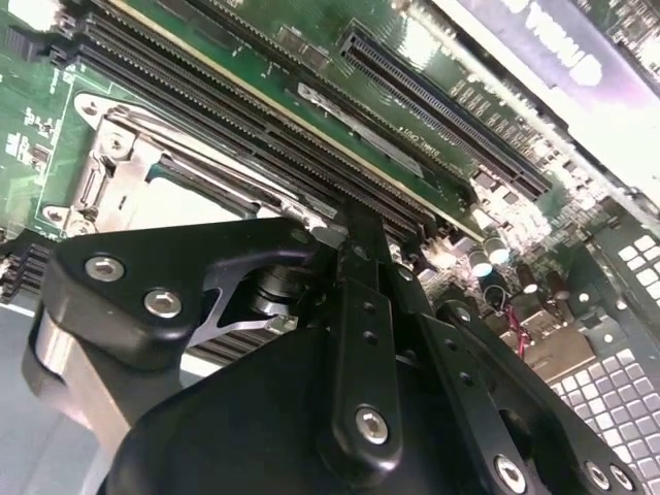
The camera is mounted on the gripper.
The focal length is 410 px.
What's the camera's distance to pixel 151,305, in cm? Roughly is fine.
7 cm
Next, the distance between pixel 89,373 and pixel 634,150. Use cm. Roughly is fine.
10 cm
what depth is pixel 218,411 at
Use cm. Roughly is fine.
6 cm
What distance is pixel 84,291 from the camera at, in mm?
67 mm
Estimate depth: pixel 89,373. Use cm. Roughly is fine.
7 cm
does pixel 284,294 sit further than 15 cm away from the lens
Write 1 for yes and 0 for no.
0
